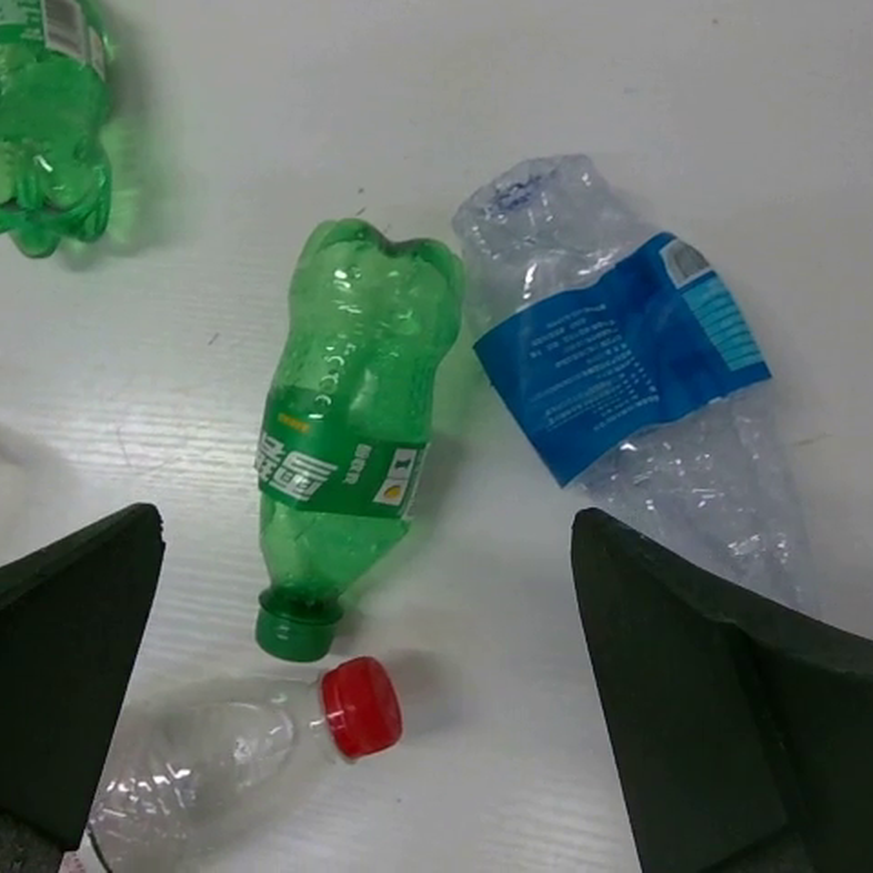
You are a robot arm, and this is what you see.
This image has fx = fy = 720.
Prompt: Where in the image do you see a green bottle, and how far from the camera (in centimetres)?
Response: (x=346, y=408), 23.3cm

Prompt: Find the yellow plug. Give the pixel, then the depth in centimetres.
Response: Can't see any yellow plug

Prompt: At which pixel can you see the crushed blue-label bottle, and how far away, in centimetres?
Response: (x=630, y=364), 24.0cm

